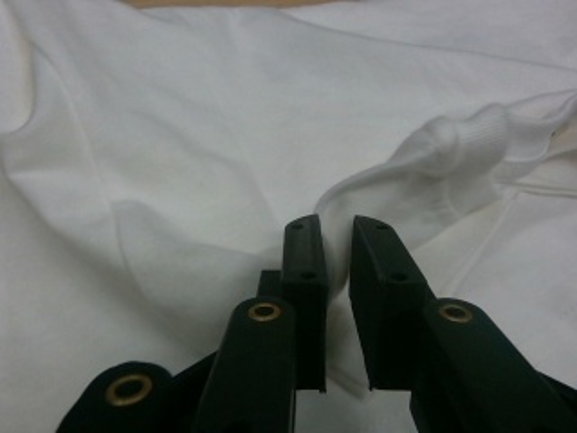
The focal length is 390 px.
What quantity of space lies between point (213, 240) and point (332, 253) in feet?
0.111

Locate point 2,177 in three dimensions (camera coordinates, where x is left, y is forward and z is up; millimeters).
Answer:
(92, 126, 12)

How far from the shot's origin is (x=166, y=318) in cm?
9.4

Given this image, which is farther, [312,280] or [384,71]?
[384,71]

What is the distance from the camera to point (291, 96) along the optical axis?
0.581ft

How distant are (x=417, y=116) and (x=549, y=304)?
0.098 metres

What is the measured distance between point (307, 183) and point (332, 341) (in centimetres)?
6.5

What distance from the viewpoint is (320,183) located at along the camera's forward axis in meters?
0.143

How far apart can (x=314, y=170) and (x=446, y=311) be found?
8.9 centimetres

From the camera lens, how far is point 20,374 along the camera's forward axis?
0.085 metres

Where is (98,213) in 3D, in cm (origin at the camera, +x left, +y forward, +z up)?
(5.2, 10.8, 0.1)

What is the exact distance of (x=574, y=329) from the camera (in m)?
0.104

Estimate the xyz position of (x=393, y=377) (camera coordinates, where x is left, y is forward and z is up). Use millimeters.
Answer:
(-20, 75, -31)

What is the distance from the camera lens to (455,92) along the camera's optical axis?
0.187 meters

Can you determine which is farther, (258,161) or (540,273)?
(258,161)

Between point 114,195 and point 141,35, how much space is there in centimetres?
10.6

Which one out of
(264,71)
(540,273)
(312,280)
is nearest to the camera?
(312,280)

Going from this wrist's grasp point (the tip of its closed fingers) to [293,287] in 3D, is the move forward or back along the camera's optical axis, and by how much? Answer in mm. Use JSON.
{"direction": "back", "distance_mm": 39}

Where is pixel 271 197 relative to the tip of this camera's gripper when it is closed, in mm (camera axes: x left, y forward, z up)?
(17, 20, 14)

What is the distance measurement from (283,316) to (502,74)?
7.48 inches

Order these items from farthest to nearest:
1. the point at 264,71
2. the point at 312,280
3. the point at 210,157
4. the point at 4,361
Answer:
1. the point at 264,71
2. the point at 210,157
3. the point at 4,361
4. the point at 312,280

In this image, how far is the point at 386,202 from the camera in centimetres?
12.4

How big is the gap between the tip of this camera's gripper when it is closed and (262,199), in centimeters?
3.0

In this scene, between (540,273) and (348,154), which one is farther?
(348,154)

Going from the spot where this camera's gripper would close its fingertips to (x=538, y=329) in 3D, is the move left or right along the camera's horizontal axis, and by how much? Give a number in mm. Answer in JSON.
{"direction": "right", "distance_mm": 56}

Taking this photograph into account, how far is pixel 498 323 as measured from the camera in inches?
4.11

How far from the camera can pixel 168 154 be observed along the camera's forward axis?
13.9 cm
